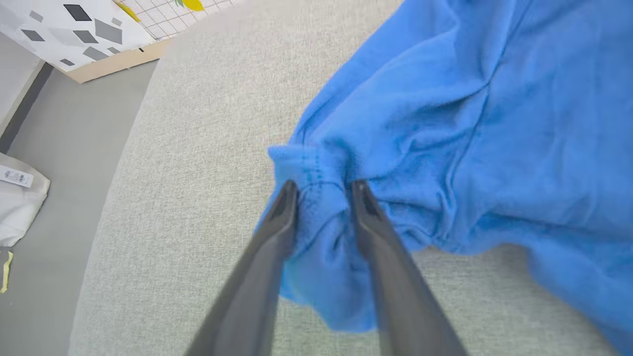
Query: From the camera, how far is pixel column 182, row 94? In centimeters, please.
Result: around 24.5 centimeters
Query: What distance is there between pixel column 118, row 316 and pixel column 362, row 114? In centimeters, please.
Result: around 22.7 centimeters
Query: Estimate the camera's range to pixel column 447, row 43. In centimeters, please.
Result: around 13.3 centimeters
